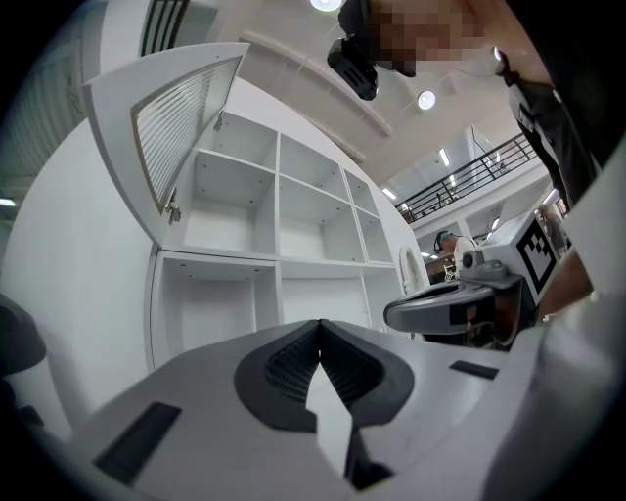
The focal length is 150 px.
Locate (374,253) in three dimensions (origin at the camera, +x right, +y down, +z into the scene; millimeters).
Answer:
(356, 31, 890)

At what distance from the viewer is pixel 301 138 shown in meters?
1.221

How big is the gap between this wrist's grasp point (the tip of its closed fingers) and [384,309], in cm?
7.2

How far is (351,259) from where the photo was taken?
0.686m

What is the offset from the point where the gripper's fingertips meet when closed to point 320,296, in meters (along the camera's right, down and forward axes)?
(0.008, 0.183, 0.611)

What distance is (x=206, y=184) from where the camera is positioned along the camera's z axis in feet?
1.477

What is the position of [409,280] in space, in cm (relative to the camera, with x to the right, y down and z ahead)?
(95.6, 32.6, 137.5)

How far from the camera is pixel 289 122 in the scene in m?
1.212

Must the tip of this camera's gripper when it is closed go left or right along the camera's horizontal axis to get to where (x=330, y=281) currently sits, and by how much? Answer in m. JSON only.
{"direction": "right", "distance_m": 0.063}

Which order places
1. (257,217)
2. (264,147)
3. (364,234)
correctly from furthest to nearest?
(364,234)
(264,147)
(257,217)

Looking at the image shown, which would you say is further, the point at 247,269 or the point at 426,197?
the point at 426,197

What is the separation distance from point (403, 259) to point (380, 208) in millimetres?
675

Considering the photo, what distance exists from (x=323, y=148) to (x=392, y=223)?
1.248 meters

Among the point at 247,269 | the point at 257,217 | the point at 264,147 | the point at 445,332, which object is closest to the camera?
the point at 445,332

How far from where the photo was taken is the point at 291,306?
2.009 feet

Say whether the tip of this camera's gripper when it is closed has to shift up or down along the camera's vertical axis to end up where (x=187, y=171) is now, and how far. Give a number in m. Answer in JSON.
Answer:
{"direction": "up", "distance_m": 0.255}

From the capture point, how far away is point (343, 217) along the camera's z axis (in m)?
0.749

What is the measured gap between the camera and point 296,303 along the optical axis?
630 mm

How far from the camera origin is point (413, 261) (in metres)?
1.708

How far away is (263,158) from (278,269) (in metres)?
0.673

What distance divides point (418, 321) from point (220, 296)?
1.830ft

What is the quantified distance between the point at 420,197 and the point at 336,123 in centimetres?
357.3

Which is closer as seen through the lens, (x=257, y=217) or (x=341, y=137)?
(x=257, y=217)

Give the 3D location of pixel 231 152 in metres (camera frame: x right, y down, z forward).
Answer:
(-0.449, -0.507, 0.628)

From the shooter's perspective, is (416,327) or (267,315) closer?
(416,327)

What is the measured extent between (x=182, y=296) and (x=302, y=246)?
554 mm

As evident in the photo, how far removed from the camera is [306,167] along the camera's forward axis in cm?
82.4
